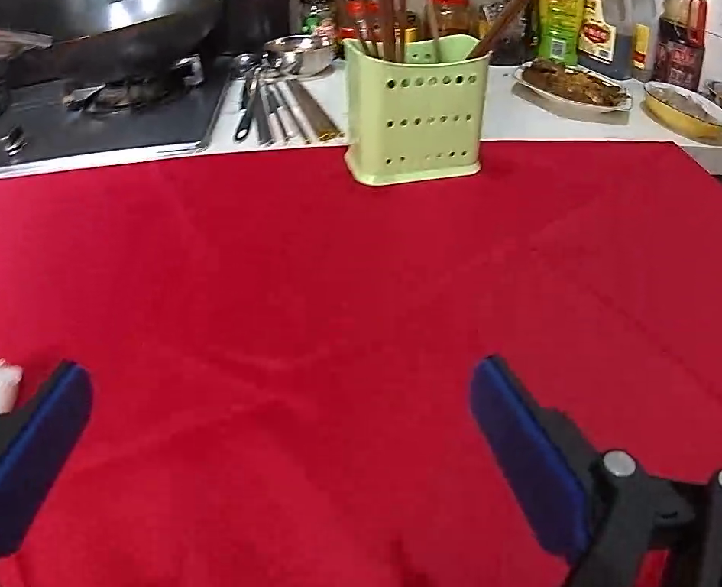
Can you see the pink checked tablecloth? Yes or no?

no

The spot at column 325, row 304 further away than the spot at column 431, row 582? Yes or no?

yes

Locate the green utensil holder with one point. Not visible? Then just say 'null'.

column 417, row 111

